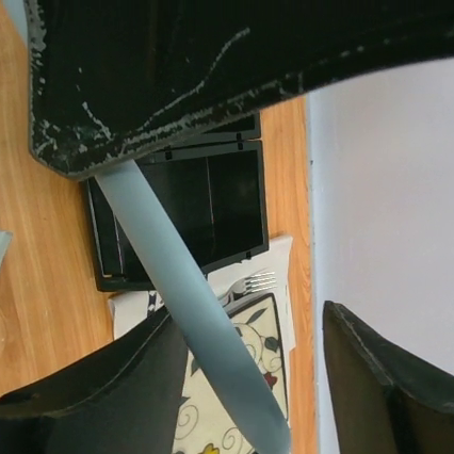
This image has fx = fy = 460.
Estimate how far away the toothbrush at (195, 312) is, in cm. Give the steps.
Actual size ≈ 1.1 cm
Edge pixels: (177, 324), (217, 300)
Size in pixels = √((217 - 177)² + (324 - 300)²) = 47 px
Distance from the camera = focal length × actual size / size in pixels = 460 × 1.1 / 47 = 10.8 cm
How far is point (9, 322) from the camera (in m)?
0.38
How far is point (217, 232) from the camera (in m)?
0.54
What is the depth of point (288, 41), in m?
0.06
